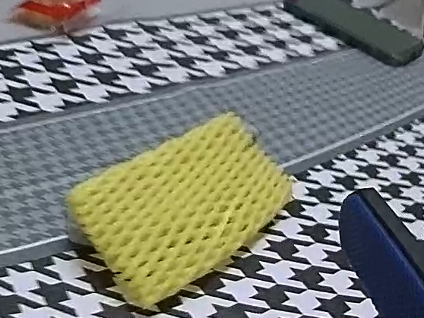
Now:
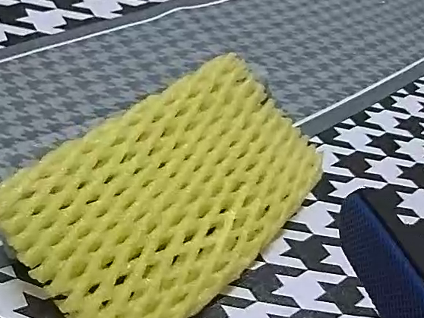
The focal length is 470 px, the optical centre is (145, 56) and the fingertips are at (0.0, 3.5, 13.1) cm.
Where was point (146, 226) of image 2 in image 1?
[169, 217]
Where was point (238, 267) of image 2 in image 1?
[231, 248]
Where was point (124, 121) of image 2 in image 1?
[157, 152]
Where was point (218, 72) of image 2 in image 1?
[220, 125]
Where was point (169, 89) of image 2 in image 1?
[186, 134]
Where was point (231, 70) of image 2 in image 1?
[230, 124]
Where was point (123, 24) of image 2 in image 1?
[152, 98]
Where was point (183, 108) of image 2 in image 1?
[196, 146]
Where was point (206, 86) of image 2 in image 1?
[212, 133]
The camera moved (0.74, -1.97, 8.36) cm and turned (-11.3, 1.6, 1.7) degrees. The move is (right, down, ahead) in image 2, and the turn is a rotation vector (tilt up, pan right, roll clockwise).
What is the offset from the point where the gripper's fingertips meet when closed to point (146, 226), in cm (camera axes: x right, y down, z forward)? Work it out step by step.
In image 1: (169, 217)
Lens distortion: small
With the camera's turn undone = (169, 217) rotated by (11.3, -1.6, -1.7) degrees = (158, 118)
Shift in y = 118 − 226 = -108 px
Pixels from centre = 118 − 56 = 62 px
Depth = (focal length × move down − pixels from centre × move ahead) ÷ shift = (470 × (-1.97) − 62 × 8.36) ÷ (-108) = (-925.9 − 518.32) ÷ (-108) = -1444.22 ÷ (-108) = 13.4 cm
Right of the camera ≈ 0.0 cm
Down from the camera ≈ 5.0 cm
Offset = (right, down, depth) − fingertips = (0.0, 5.0, 13.4) − (0.0, 3.5, 13.1) = (0.0, 1.5, 0.3) cm
Between the fingers? maybe
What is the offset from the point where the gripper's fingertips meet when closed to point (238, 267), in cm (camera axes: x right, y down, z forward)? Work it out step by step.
In image 1: (231, 248)
Lens distortion: significant, but it mostly cancels in the depth
With the camera's turn undone = (231, 248) rotated by (11.3, -1.6, -1.7) degrees = (217, 144)
Shift in y = 144 − 267 = -123 px
Pixels from centre = 144 − 56 = 88 px
Depth = (focal length × move down − pixels from centre × move ahead) ÷ shift = (470 × (-1.97) − 88 × 8.36) ÷ (-123) = (-925.9 − 735.68) ÷ (-123) = -1661.58 ÷ (-123) = 13.5 cm
Right of the camera ≈ 2.9 cm
Down from the camera ≈ 6.6 cm
Offset = (right, down, depth) − fingertips = (2.9, 6.6, 13.5) − (0.0, 3.5, 13.1) = (2.9, 3.1, 0.4) cm
Between the fingers? no
